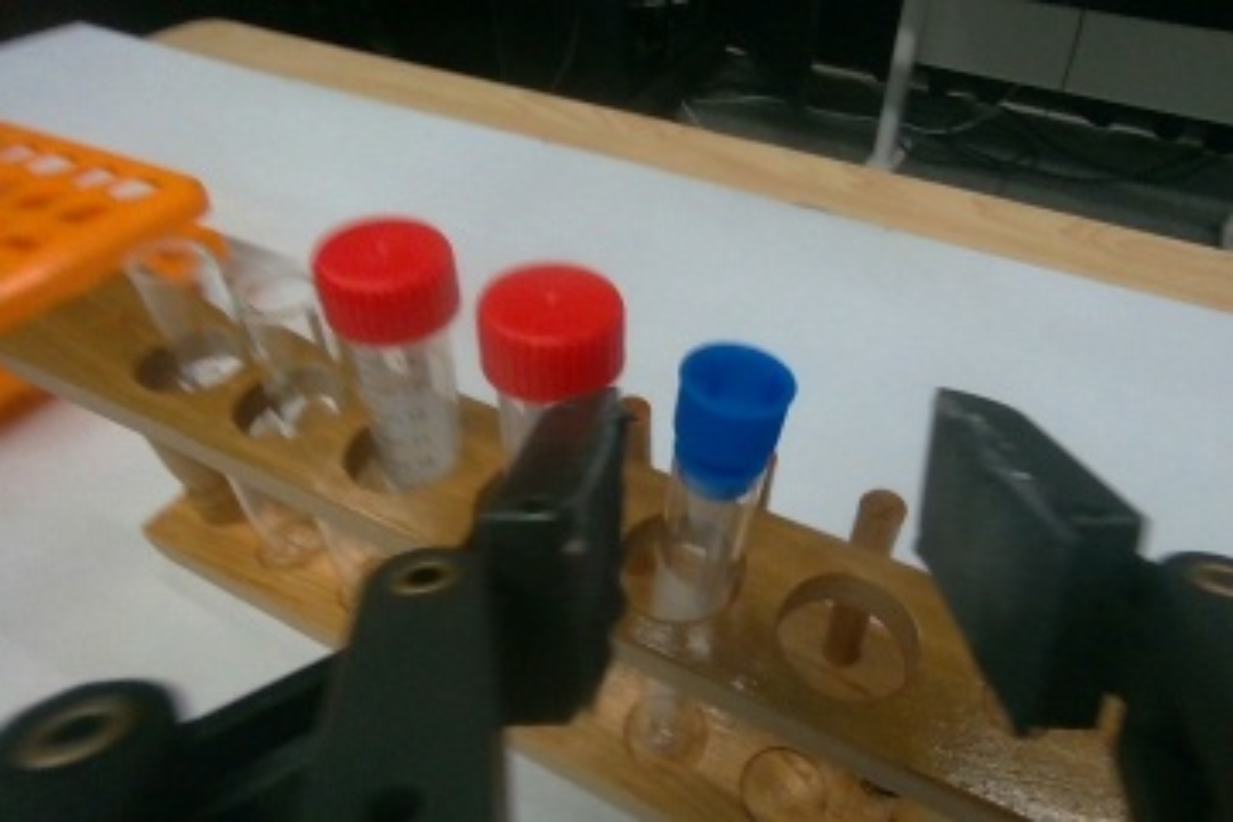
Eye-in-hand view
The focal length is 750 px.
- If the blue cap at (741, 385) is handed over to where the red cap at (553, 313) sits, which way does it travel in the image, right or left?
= left
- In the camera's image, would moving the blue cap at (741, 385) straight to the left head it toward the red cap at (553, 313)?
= yes
